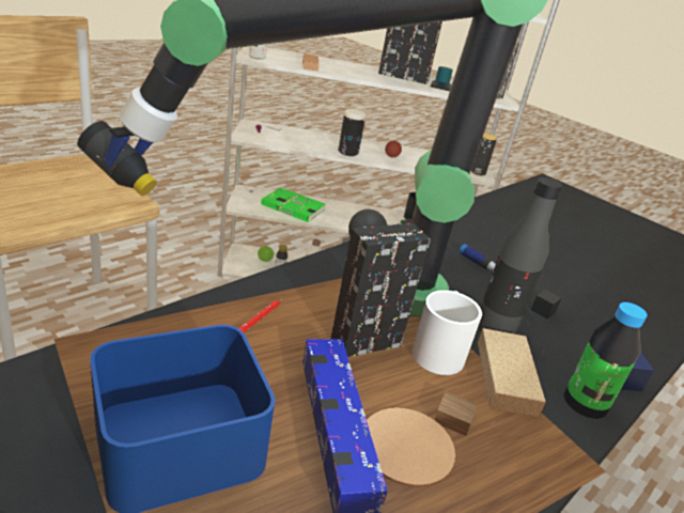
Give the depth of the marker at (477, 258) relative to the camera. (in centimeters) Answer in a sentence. From the lens, the marker at (477, 258) is about 98.9 cm away.
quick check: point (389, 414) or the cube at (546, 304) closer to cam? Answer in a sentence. In the comparison between point (389, 414) and the cube at (546, 304), the closer to the camera is point (389, 414).
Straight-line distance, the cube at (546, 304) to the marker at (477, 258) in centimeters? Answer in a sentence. The 3D distance between the cube at (546, 304) and the marker at (477, 258) comes to 15.2 cm.
